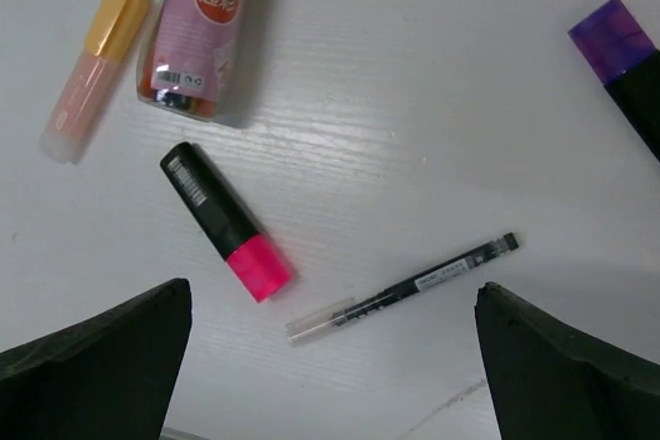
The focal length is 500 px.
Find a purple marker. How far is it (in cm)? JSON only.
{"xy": [655, 100], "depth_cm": 22.9}
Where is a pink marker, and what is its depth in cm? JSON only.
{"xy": [226, 236], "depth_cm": 28.7}
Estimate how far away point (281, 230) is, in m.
0.295
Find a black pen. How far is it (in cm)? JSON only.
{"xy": [408, 288], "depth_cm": 27.4}
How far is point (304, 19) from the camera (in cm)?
27.8
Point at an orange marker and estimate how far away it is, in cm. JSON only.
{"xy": [93, 68], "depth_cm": 29.9}
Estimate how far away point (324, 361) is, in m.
0.297
